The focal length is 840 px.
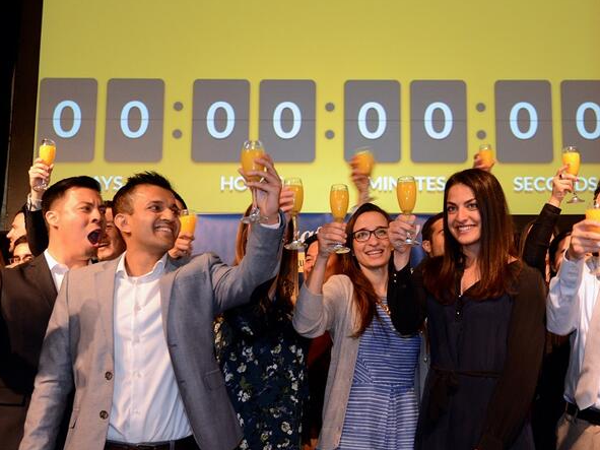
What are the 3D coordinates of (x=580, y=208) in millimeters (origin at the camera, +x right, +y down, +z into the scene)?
(2072, -120, 6097)

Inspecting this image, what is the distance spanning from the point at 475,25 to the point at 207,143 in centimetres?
221

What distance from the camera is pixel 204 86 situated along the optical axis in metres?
6.35

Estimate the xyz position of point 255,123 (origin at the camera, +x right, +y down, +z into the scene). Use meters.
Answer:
(-0.33, -0.75, 6.27)

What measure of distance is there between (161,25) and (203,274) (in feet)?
13.5

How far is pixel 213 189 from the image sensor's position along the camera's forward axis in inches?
244

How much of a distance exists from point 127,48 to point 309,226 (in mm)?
1919

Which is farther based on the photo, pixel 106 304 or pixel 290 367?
pixel 290 367

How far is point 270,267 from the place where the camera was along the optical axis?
2.62 metres

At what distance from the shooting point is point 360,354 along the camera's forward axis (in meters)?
3.23

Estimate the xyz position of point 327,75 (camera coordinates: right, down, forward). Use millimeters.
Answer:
(208, -1122, 6307)

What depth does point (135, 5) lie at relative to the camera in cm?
647

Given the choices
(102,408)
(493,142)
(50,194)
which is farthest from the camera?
(493,142)

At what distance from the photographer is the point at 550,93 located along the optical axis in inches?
243

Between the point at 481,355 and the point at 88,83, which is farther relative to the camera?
the point at 88,83

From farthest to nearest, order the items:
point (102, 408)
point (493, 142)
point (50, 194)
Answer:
point (493, 142) → point (50, 194) → point (102, 408)

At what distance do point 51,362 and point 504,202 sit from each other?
158 centimetres

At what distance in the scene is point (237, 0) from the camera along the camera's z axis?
6.46 metres

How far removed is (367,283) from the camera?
3369 mm

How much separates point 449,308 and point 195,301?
87 cm

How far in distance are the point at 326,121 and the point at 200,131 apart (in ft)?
3.07

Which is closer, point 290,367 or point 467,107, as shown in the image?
point 290,367

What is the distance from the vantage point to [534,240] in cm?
296
